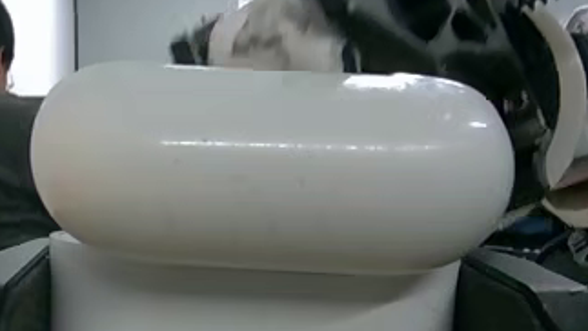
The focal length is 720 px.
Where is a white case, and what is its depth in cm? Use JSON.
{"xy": [266, 271], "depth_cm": 8.7}
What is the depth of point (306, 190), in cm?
7.7
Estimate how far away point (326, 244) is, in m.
0.080
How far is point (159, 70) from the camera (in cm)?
8.5
